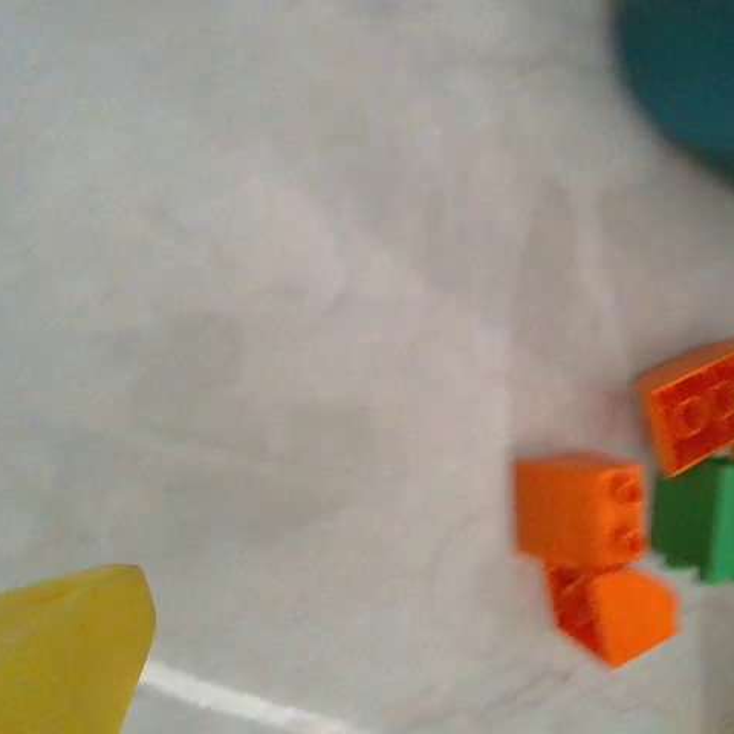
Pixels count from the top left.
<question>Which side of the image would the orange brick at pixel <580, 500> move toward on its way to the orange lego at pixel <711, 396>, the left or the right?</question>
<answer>right</answer>
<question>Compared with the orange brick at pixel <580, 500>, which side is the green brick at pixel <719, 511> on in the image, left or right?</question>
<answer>right</answer>
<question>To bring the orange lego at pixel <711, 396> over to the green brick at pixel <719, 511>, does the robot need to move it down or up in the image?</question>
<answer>down</answer>
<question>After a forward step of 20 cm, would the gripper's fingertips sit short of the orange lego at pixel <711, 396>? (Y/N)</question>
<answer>N</answer>
